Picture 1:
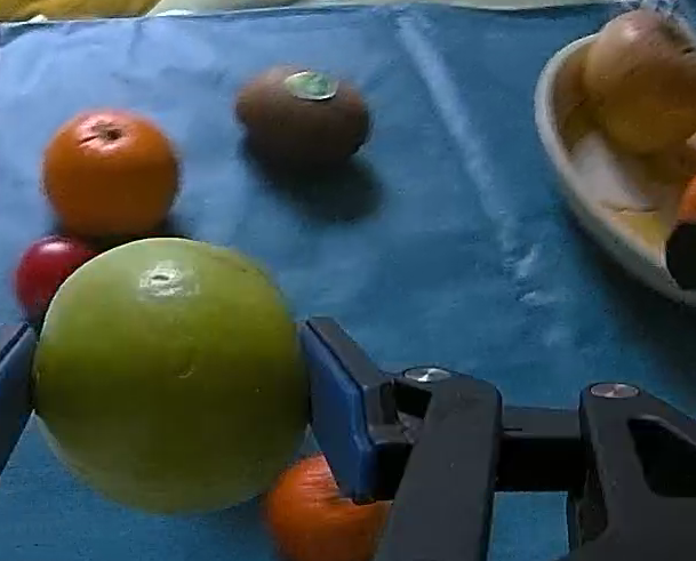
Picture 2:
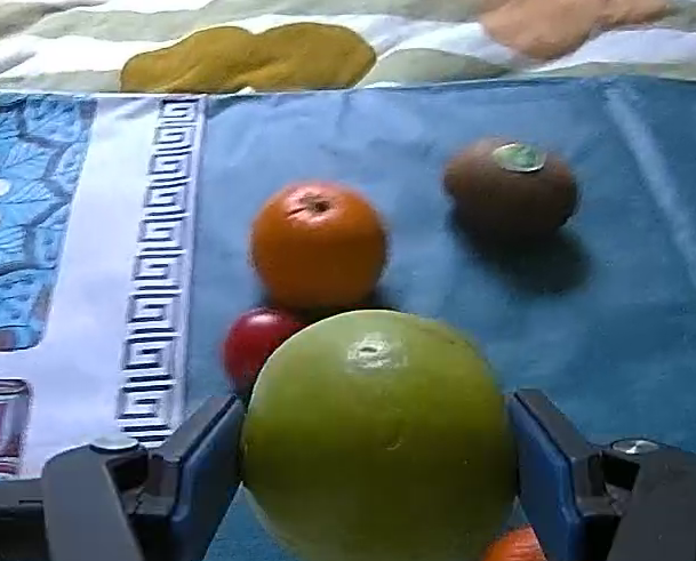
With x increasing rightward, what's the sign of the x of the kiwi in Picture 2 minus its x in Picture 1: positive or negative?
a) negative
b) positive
b
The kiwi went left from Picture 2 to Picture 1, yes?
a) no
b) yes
b
